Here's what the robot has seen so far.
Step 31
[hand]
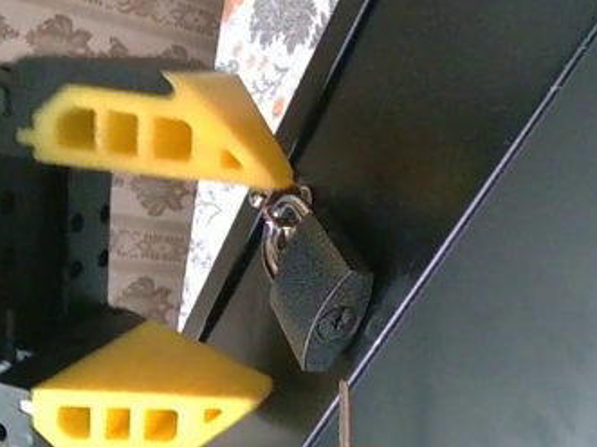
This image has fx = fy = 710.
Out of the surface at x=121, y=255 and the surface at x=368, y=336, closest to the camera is the surface at x=368, y=336.
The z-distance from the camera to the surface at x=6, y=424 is 7.8 inches.
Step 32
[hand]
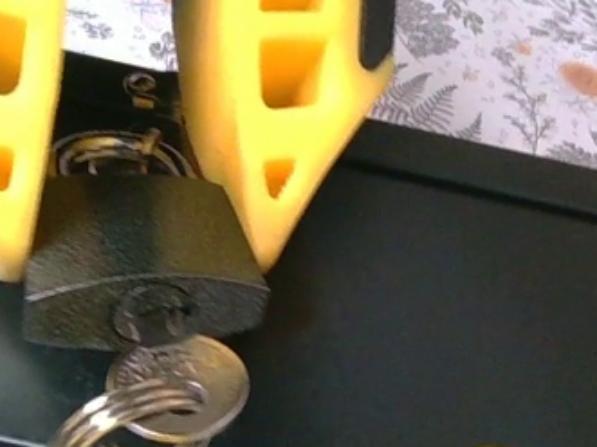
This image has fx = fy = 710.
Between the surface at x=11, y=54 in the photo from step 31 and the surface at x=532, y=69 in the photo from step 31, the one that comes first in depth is the surface at x=532, y=69 in the photo from step 31.
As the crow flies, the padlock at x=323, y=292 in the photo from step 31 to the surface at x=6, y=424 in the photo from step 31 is 3.9 inches.
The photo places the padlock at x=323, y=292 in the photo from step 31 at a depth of 6.9 inches.
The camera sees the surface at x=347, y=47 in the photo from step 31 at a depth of 7.6 inches.
